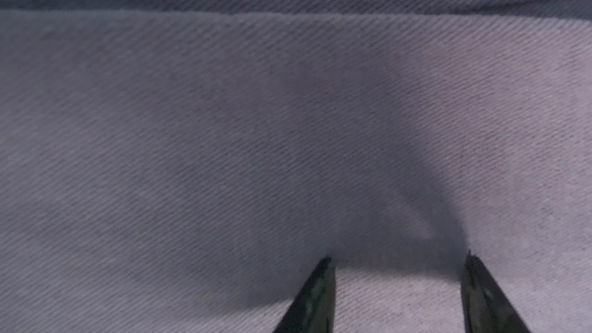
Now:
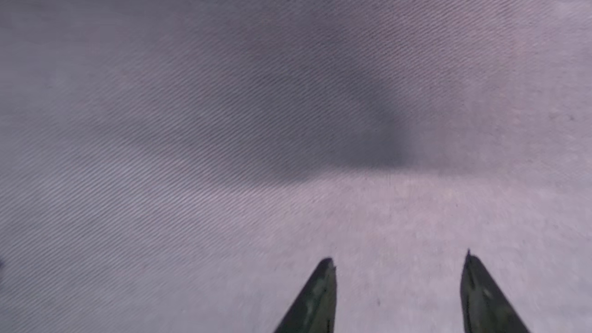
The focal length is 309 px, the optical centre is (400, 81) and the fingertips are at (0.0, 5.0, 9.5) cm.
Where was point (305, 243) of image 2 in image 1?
out of view
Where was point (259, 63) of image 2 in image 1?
[224, 126]
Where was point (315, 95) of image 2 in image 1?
[305, 168]
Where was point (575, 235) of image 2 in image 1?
out of view
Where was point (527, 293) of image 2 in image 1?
out of view
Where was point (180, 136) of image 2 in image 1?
[109, 225]
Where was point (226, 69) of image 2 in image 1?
[175, 135]
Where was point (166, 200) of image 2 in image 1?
[89, 311]
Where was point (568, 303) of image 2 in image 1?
out of view
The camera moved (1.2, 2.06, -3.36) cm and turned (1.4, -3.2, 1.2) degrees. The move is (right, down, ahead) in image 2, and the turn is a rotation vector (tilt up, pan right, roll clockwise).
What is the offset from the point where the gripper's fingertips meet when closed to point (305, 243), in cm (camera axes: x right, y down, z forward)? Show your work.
Same point in image 1: out of view, so can't triangulate
Depth: about 13.0 cm
Right of the camera: about -4.0 cm
Down from the camera: about 6.4 cm
Offset = (right, down, depth) - fingertips = (-4.0, 6.4, 13.0) - (0.0, 5.0, 9.5) = (-4.0, 1.4, 3.5) cm
Would closing now pinch that exact spot? no
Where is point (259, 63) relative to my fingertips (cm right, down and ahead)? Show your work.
Same point in image 1: (224, 126)
Lens distortion: small
Corrected for the turn = (224, 126) rotated by (-1.4, 3.2, -1.2) degrees = (247, 136)
Disparity in y = 136 - 63 = 73 px
Pixels from centre = 136 - 81 = 55 px
Depth = (focal length * move down - pixels from centre * move ahead) / disparity = (309 * 2.06 - 55 * (-3.36)) / 73 = (636.54 - (-184.8)) / 73 = 821.34 / 73 = 11.3 cm
Right of the camera = (x - centre x) * depth / focal length = (259 - 400) * 11.3 / 309 = -5.2 cm
Down from the camera = (y - centre y) * depth / focal length = (63 - 81) * 11.3 / 309 = -0.7 cm
Offset = (right, down, depth) - fingertips = (-5.2, -0.7, 11.3) - (0.0, 5.0, 9.5) = (-5.2, -5.7, 1.8) cm
Would closing now pinch that exact spot? no
